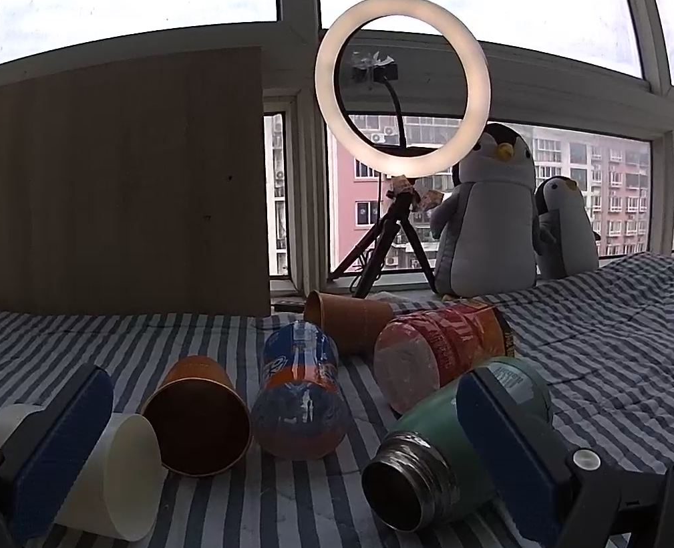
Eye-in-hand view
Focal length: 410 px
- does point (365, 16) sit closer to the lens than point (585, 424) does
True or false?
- false
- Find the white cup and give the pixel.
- (121, 474)
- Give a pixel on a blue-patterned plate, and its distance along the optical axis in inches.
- There isn't a blue-patterned plate in this view.
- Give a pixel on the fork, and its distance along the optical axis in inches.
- I don't see any fork in this image.
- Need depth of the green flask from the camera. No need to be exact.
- The camera is separated from the green flask by 7 inches.
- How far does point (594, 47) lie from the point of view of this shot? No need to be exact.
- From where the picture was taken, point (594, 47) is about 28 inches away.
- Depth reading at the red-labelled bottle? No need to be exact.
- The photo places the red-labelled bottle at a depth of 11 inches.
